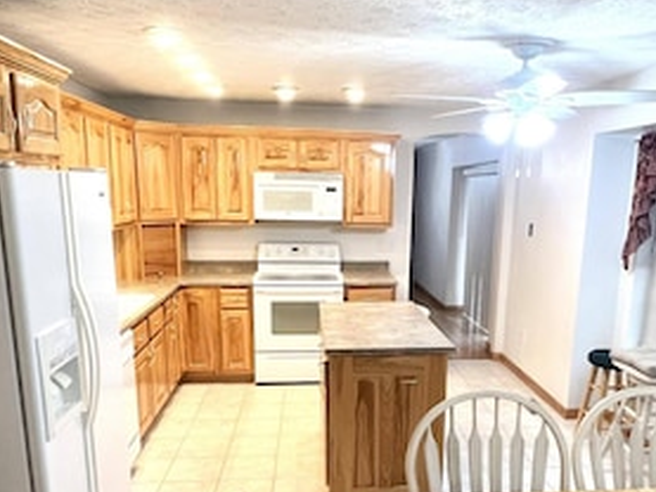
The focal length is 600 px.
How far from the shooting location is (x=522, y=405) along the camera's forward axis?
178 cm

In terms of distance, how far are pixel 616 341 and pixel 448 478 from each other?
2738mm

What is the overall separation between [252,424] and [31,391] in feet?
7.47

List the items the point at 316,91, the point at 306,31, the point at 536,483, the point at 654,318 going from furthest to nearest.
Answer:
1. the point at 316,91
2. the point at 654,318
3. the point at 306,31
4. the point at 536,483

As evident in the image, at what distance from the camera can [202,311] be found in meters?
4.78

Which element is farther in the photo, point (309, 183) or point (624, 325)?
point (309, 183)

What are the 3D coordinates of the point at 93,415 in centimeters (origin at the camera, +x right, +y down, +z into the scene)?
(-86, 64, 224)

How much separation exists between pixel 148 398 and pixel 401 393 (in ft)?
5.77

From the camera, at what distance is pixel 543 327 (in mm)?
4509

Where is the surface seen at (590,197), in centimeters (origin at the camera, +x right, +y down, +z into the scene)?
(173, -29, 389)

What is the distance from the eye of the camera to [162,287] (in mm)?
4493

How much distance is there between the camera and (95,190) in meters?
2.45

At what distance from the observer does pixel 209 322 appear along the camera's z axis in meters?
4.78

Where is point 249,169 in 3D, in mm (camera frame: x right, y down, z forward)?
(-589, -565, 4973)

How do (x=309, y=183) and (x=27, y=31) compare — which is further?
(x=309, y=183)

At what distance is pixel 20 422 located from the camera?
188 centimetres

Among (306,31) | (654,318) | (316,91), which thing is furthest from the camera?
(316,91)

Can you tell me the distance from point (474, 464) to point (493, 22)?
175 centimetres

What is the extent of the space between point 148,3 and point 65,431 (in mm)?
1582

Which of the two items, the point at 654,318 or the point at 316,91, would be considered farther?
the point at 316,91

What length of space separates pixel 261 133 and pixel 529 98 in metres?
2.70

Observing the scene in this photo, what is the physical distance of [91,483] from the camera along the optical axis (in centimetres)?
221

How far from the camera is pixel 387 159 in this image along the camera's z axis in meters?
5.04
